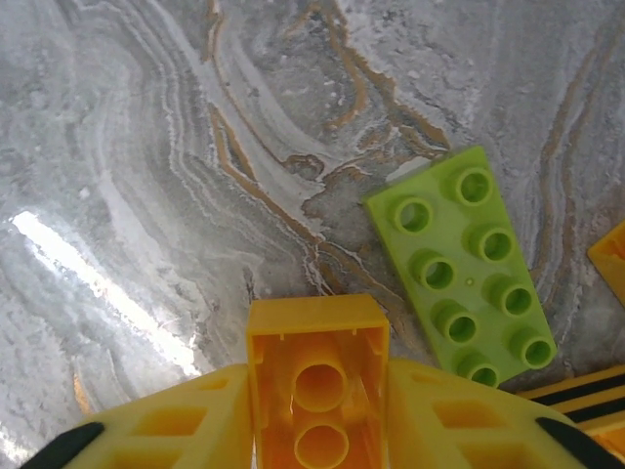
which direction should the robot hand go, and how much, to face the orange brick at pixel (x=317, y=362) straight on
(Unit: cm) Positive means right and up. Answer: [0.0, 1.0]
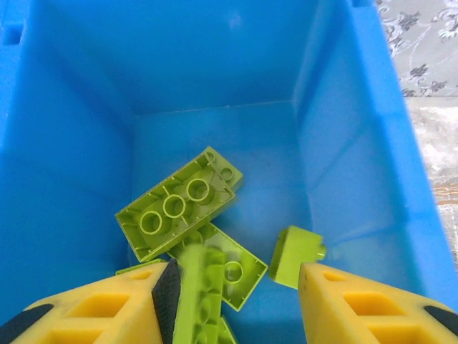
which direction should the robot hand go, and how much, to face the blurred lime brick at pixel (x=197, y=290) straight on
(Unit: cm) Use signs: + is right and up. Answer: [-2.0, -4.8]
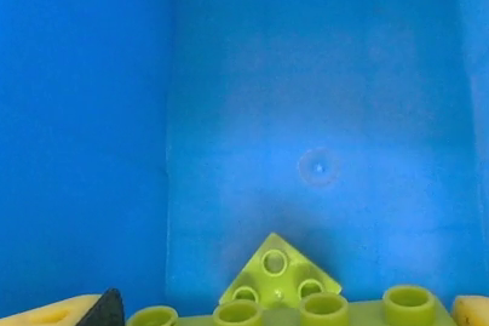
which direction should the robot hand go, and how much, to face the blue bin at pixel (x=67, y=95) straight on
(Unit: cm) Count right and up as positive. Answer: [-6.0, 2.7]
